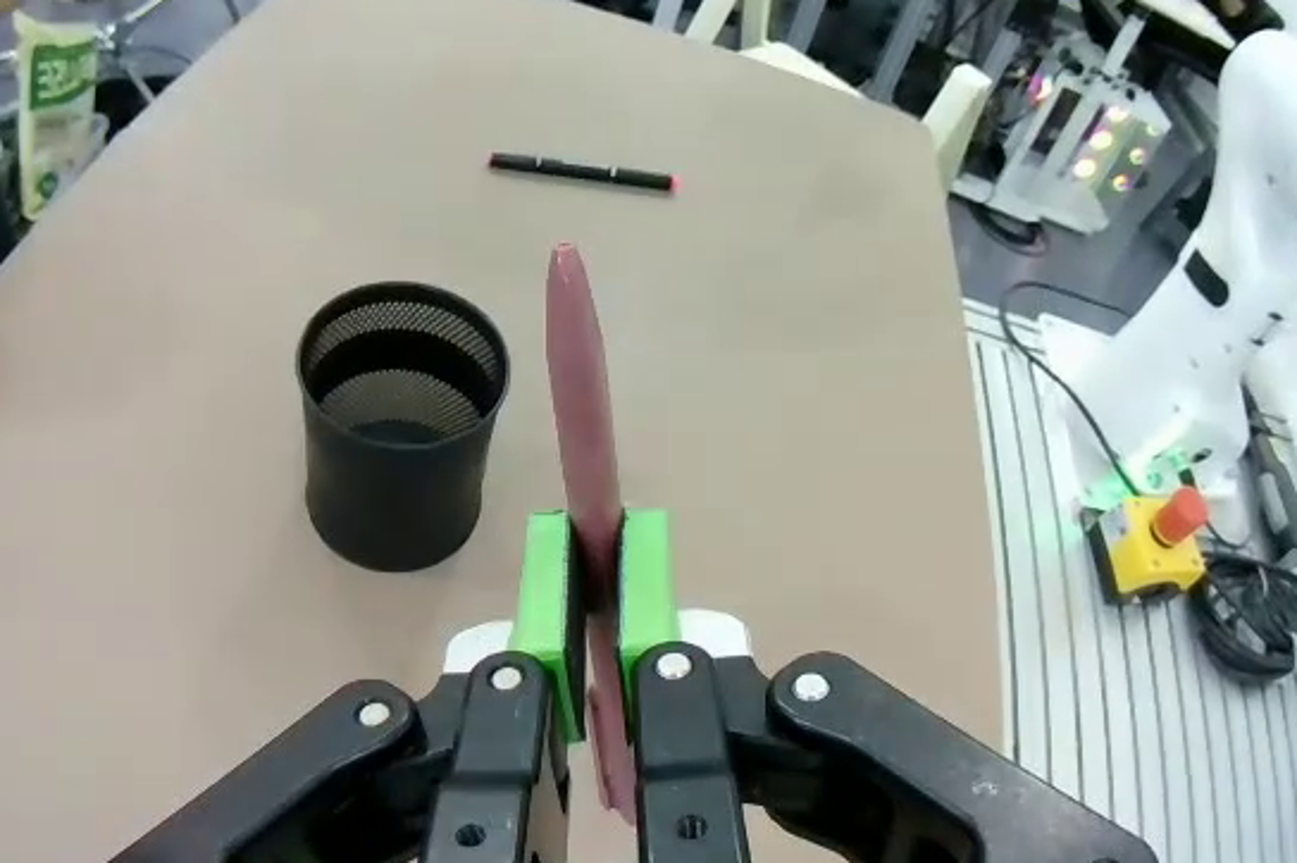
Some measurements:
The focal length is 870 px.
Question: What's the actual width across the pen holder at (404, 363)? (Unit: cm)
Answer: 7.0cm

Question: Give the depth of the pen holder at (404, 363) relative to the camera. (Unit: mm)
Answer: 372mm

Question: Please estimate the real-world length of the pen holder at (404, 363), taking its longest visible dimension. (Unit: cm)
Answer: 12.3cm

